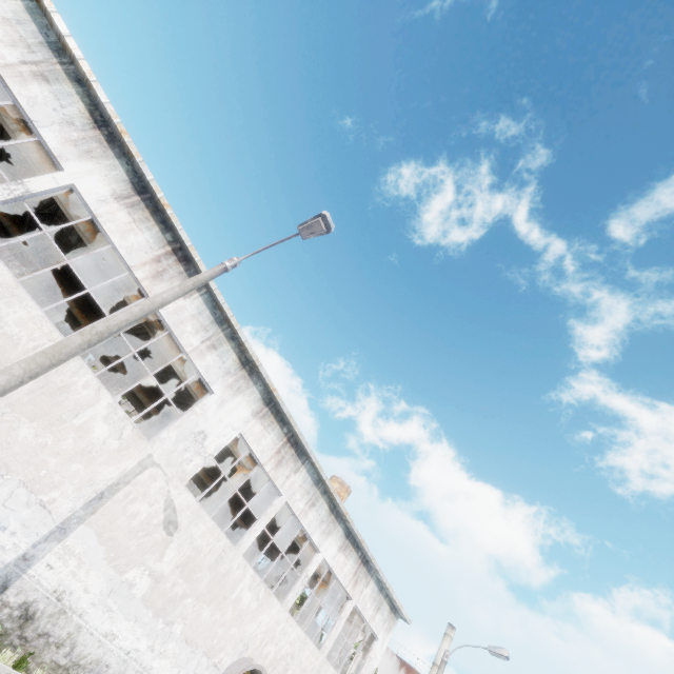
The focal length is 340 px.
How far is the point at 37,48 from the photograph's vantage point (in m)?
9.33

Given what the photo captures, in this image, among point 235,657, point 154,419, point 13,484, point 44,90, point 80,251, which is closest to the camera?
point 13,484

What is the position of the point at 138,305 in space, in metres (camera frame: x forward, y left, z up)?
(6.98, 4.11, 0.64)

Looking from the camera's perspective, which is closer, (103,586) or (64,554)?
(64,554)

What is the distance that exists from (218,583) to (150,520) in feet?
13.1

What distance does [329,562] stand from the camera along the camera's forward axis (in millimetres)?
16656

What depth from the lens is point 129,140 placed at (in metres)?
10.5

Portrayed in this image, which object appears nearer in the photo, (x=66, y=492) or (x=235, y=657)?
(x=66, y=492)

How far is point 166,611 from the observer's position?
37.3 feet

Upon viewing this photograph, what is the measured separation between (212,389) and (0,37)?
1129 cm

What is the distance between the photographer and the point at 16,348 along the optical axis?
350 inches

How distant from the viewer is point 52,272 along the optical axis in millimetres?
23531

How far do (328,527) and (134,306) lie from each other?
47.4 feet

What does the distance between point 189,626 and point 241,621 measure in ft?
7.51

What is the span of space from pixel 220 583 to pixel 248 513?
22.3 m

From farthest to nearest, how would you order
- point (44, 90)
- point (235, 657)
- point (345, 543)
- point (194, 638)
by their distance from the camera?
point (345, 543), point (235, 657), point (194, 638), point (44, 90)

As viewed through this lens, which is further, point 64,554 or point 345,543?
point 345,543

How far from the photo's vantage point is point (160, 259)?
11.5 meters

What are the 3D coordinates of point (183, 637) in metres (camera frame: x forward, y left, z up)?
(11.73, 5.34, -10.47)

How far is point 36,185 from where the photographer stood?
925 cm

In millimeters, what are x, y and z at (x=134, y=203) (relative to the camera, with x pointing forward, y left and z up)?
(10938, 6580, 4324)

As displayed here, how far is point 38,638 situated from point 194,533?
4328 mm

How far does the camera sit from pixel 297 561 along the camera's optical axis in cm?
2642
